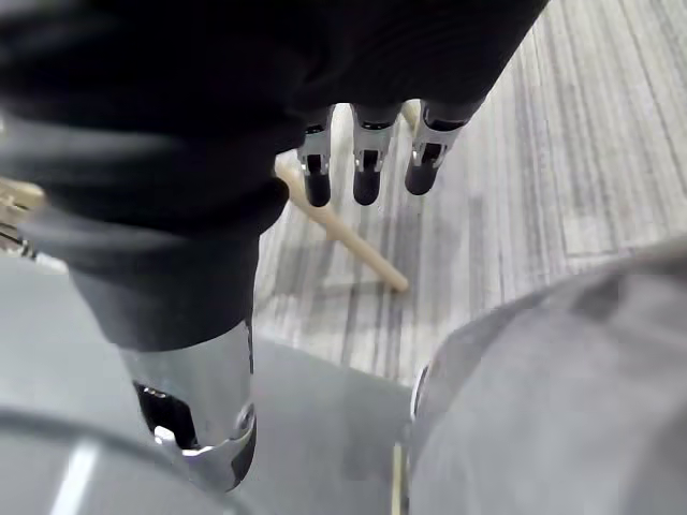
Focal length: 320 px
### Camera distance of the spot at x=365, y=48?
2.4 inches

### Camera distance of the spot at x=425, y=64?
2.8 inches

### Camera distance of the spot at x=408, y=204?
31.8 inches

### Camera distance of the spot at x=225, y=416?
2.9 inches

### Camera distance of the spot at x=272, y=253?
37.6 inches

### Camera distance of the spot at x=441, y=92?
3.3 inches

